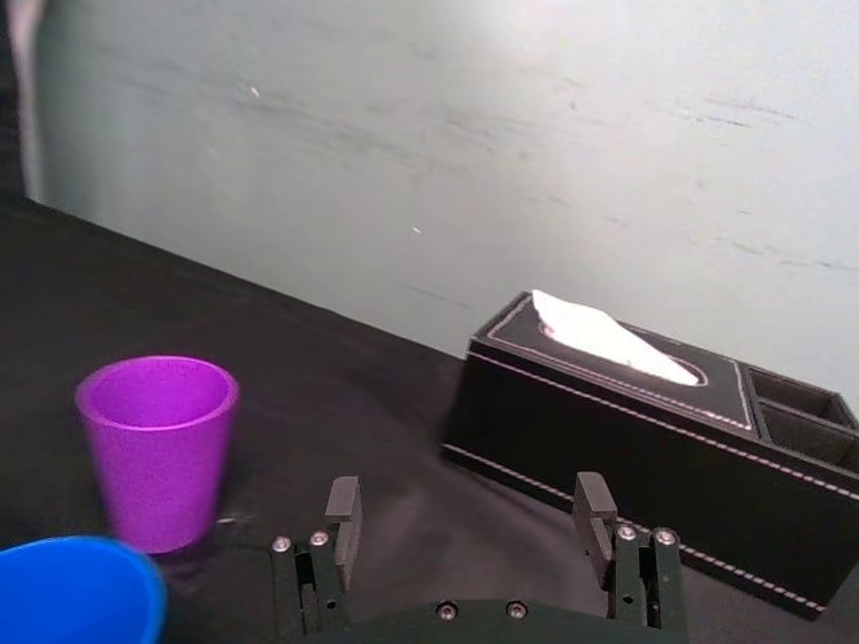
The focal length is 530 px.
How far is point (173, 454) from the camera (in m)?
0.228
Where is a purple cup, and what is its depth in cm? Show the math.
Pixel: (156, 412)
Edges: (146, 357), (198, 540)
Apparent size = sqrt((198 - 146)^2 + (540 - 357)^2) = 190 px
Real size: about 9.8 cm
Depth = focal length * real size / apparent size = 530 * 9.8 / 190 = 27.3 cm
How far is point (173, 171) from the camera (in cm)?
94.8
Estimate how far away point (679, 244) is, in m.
0.636
